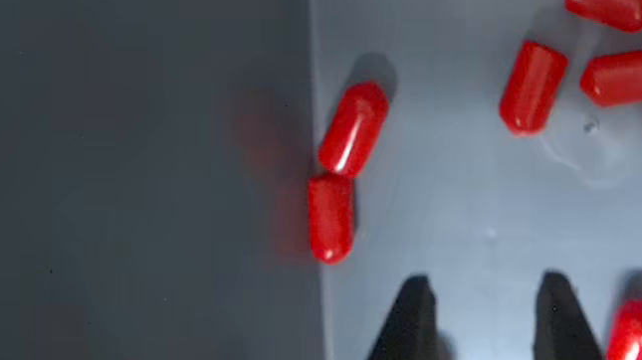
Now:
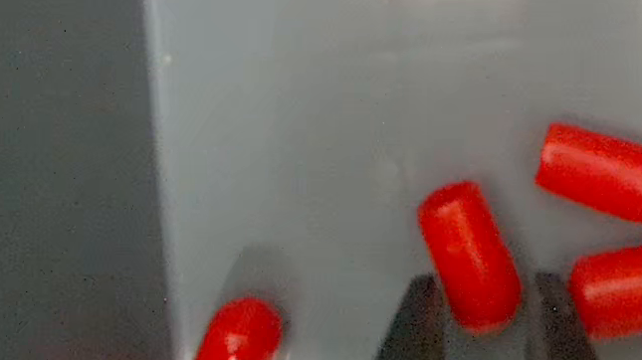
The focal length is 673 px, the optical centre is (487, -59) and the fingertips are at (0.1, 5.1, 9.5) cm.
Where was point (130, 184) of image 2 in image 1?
[293, 3]
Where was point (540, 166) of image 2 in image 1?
out of view
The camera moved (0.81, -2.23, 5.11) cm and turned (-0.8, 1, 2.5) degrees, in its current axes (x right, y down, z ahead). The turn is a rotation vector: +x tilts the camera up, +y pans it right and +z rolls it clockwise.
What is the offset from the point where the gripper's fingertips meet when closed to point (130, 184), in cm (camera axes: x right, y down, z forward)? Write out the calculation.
Match in image 1: (293, 3)
Lens distortion: small
Corrected for the turn = (293, 3) rotated by (0.8, -1, -2.5) degrees = (283, 3)
Disparity in y = 3 - 184 = -181 px
Pixels from centre = 3 - (-59) = 62 px
Depth = (focal length * move down - pixels from centre * move ahead) / disparity = (673 * (-2.23) - 62 * 5.11) / (-181) = (-1500.79 - 316.82) / (-181) = -1817.61 / (-181) = 10.0 cm
Right of the camera ~ -5.3 cm
Down from the camera ~ 3.4 cm
From the fingertips = (right, down, depth) - fingertips = (-5.3, 3.4, 10.0) - (0.1, 5.1, 9.5) = (-5.4, -1.7, 0.5) cm
Is that point where the fingertips would close? no
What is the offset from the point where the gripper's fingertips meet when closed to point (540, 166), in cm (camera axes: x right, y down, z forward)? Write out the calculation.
Match in image 1: out of view, so can't triangulate
Estimated depth ~ 9.8 cm
Right of the camera ~ 0.8 cm
Down from the camera ~ 3.0 cm
From the fingertips = (right, down, depth) - fingertips = (0.8, 3.0, 9.8) - (0.1, 5.1, 9.5) = (0.7, -2.1, 0.3) cm
Is that point where the fingertips would close? maybe
